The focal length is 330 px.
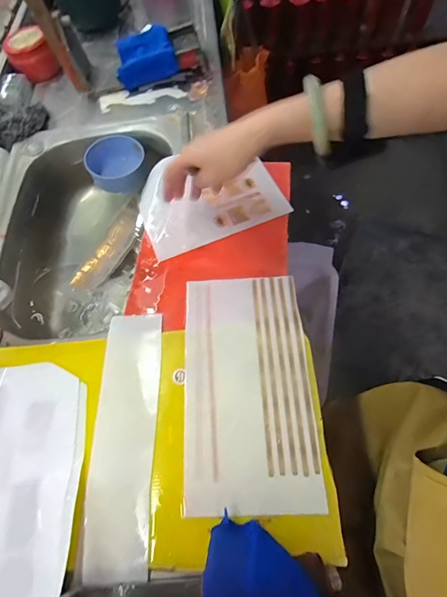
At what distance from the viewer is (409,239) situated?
1200 millimetres

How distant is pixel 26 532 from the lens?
346mm

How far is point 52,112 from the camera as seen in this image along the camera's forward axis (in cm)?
70.8

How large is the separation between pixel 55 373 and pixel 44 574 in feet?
0.67

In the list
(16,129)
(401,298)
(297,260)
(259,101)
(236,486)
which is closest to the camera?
(236,486)

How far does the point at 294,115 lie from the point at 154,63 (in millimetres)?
499

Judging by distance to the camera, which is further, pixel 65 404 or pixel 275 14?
pixel 275 14

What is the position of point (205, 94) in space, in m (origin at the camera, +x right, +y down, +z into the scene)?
(-0.037, -0.413, 0.669)

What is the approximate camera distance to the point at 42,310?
58.1 cm

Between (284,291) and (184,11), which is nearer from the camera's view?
(284,291)

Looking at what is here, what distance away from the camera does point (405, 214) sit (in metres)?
1.35

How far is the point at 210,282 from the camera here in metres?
0.45

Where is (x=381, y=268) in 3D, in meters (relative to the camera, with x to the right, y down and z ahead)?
(0.551, -0.106, 1.158)

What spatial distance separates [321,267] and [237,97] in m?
0.51

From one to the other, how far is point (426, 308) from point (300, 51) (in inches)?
52.24

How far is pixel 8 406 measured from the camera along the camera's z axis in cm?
39.8

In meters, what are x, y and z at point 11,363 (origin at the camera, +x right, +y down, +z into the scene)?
(-0.269, 0.083, 0.420)

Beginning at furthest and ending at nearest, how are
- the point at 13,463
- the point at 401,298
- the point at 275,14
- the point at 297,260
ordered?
the point at 275,14
the point at 401,298
the point at 297,260
the point at 13,463

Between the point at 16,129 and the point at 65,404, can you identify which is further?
the point at 16,129

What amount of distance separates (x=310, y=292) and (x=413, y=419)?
0.64m

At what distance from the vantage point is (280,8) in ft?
4.50

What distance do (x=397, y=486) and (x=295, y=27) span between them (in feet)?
5.86

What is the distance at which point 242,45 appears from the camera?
82.1 centimetres
